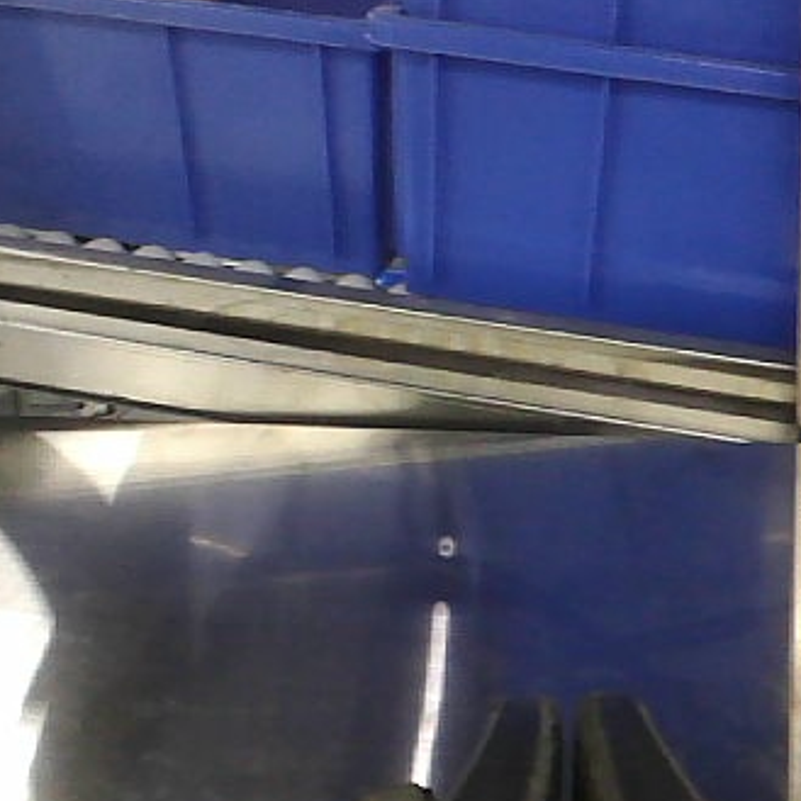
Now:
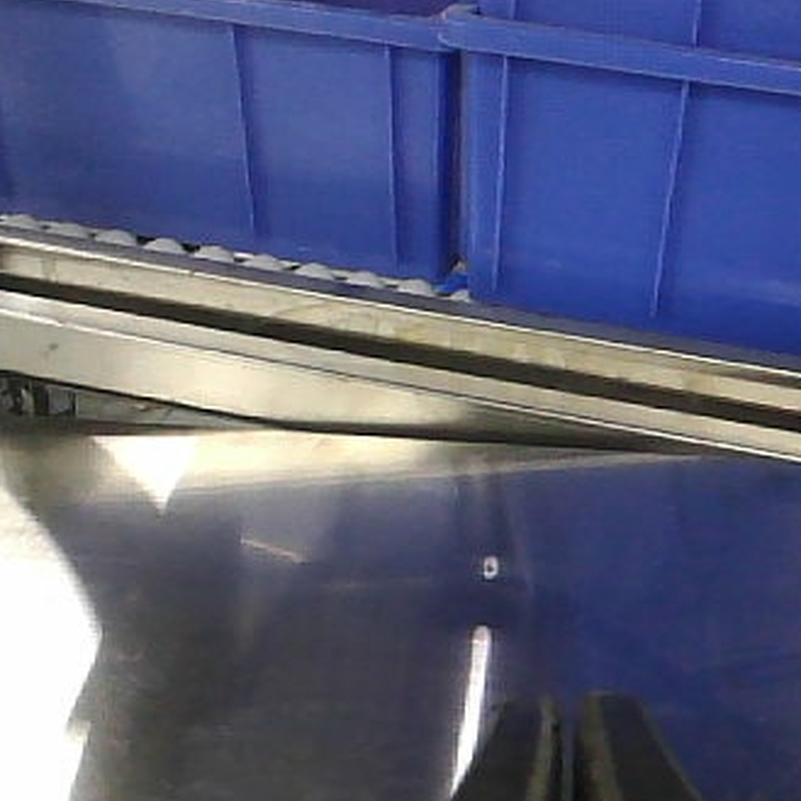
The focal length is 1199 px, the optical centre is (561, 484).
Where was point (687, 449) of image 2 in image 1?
[620, 431]
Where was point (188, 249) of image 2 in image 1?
[128, 248]
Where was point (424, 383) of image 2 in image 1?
[365, 373]
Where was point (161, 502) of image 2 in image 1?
[109, 495]
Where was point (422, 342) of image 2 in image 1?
[362, 334]
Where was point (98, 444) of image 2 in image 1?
[42, 439]
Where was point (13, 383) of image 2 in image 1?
out of view
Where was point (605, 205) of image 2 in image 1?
[535, 199]
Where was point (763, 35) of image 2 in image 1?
[680, 33]
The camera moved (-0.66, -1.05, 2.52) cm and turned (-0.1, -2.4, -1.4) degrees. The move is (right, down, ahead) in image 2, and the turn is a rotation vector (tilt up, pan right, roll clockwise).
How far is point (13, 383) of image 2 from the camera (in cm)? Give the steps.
Same point in image 1: out of view, so can't triangulate
Depth ≈ 78.9 cm
